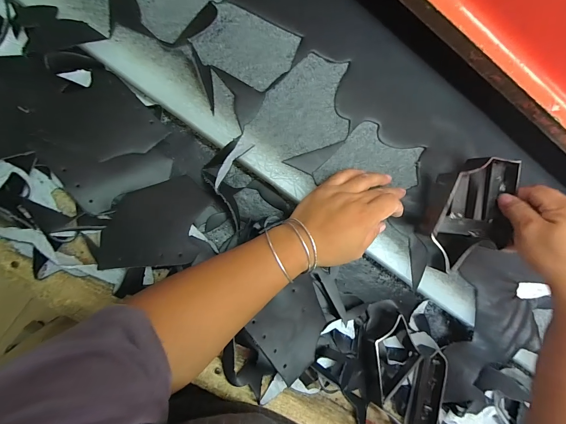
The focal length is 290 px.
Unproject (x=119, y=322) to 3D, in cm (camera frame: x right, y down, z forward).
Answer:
(-12.3, 8.3, 21.5)

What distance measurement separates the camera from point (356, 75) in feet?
1.16

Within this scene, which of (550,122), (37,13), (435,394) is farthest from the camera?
(435,394)

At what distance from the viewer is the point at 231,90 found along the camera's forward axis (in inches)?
12.85

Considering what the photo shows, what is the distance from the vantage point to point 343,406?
37.8 cm

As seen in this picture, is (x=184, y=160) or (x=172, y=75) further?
(x=184, y=160)

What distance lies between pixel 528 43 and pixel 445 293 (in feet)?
0.98

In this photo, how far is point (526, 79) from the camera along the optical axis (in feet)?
1.04

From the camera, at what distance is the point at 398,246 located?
37.3cm

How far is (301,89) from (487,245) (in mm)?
284

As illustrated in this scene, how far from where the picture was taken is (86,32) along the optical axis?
0.29 meters

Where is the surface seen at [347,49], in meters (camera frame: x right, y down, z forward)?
(0.079, -0.201, 0.350)

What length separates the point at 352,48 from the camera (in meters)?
0.35

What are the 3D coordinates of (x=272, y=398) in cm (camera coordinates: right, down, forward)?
(-1.2, 20.8, 32.3)

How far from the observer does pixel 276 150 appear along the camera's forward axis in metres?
0.34

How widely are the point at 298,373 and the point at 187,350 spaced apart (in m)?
0.14

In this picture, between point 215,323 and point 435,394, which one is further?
point 435,394

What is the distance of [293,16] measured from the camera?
1.096 ft

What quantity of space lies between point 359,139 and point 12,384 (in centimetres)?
37.0

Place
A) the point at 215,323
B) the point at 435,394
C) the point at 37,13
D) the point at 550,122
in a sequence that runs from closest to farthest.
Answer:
the point at 215,323, the point at 37,13, the point at 550,122, the point at 435,394

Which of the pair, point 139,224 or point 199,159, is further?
point 199,159

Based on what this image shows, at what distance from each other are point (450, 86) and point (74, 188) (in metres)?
0.47

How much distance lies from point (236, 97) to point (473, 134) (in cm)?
31.7
